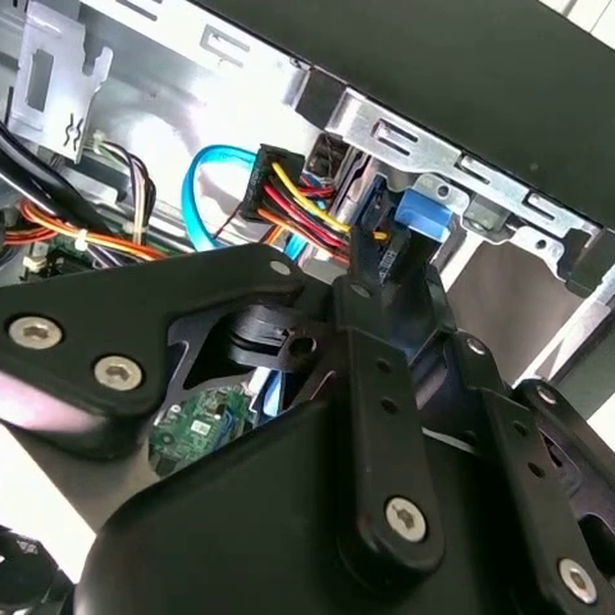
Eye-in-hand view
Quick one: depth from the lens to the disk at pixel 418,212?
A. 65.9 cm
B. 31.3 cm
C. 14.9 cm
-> C
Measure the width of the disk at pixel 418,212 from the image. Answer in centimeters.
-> 1.0 cm.
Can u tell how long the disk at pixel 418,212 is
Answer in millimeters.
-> 16 mm.
